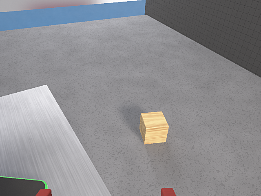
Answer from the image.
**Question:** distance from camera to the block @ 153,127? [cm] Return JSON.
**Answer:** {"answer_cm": 27.6}

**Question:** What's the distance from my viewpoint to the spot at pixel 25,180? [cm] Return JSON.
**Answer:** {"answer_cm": 22.9}

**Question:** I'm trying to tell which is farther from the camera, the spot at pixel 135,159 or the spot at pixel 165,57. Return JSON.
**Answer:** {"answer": "spot at pixel 165,57"}

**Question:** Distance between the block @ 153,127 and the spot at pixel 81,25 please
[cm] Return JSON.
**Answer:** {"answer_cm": 51.5}

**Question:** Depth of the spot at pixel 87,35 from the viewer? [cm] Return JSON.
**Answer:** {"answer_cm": 60.6}

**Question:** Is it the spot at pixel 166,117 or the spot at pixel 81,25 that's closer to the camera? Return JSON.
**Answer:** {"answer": "spot at pixel 166,117"}

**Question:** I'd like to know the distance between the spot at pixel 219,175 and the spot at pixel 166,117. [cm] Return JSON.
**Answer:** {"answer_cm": 11.2}

